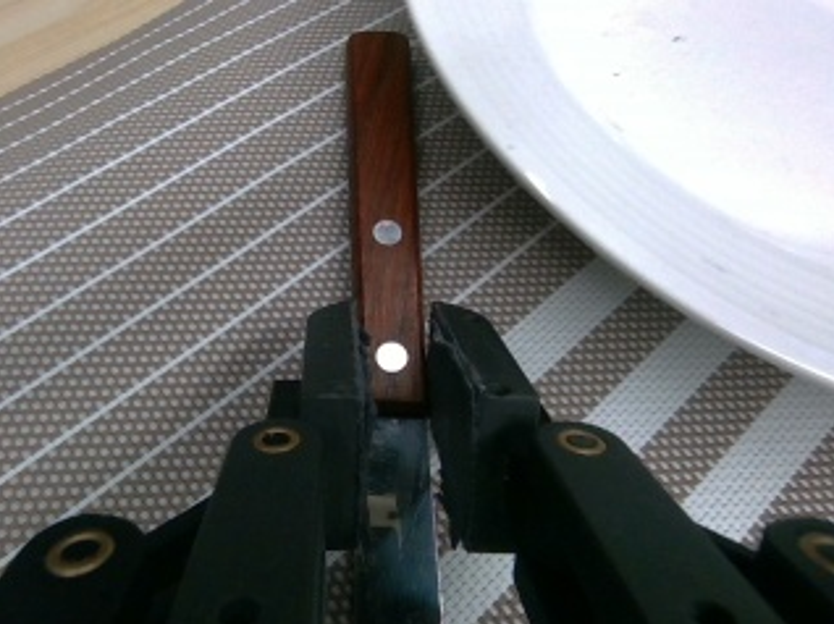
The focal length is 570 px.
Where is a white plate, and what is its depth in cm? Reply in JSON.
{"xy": [709, 158], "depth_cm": 13.3}
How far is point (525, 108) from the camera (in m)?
0.102
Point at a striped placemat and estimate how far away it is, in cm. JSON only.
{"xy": [53, 263], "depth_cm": 12.2}
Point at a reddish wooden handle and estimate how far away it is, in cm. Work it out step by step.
Position in the image: (384, 197)
Edge pixels: (352, 221), (418, 218)
Span in pixels = √((418 − 352)² + (221 − 218)²) = 66 px
Real span ≈ 1.2 cm
Distance from the camera = focal length × real span ÷ span in pixels = 570 × 1.2 ÷ 66 = 10.4 cm
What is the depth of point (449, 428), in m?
0.083
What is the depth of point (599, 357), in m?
0.118
